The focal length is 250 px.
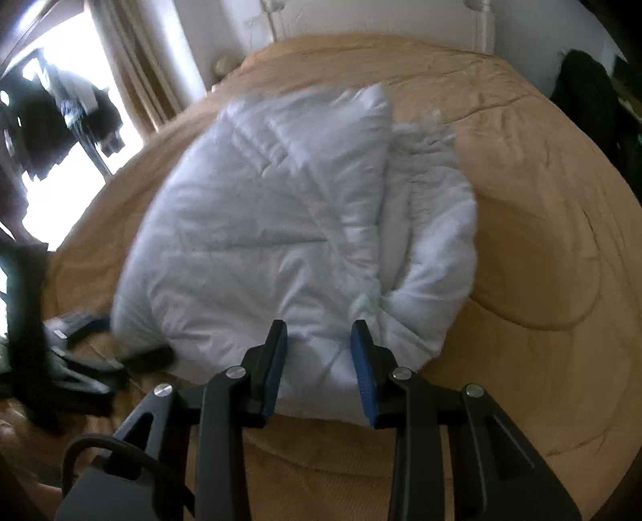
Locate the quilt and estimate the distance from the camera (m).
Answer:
(257, 240), 0.139 m

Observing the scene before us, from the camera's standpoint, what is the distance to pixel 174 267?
137 mm

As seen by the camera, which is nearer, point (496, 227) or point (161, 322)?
point (161, 322)

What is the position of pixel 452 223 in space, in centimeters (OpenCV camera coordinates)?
(7.3, -2.2, 11.9)

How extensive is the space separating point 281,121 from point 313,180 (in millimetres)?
82

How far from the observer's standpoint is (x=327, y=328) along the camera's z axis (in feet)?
0.366

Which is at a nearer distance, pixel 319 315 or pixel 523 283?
pixel 319 315

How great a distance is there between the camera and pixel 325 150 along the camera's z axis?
154mm

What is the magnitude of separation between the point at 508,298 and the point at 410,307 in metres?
0.128

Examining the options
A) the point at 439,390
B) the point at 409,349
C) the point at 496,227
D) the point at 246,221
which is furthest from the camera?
the point at 496,227

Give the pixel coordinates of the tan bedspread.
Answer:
(541, 261)

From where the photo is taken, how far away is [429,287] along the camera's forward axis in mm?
107

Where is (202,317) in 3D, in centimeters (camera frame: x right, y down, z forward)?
(-6.5, 2.9, 12.5)

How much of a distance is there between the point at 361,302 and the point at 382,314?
12 millimetres

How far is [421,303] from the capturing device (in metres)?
0.107

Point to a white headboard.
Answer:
(477, 24)

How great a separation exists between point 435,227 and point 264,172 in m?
0.116

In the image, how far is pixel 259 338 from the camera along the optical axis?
0.383 feet

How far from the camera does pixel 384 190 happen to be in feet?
0.484

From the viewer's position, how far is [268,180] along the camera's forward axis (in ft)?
0.510
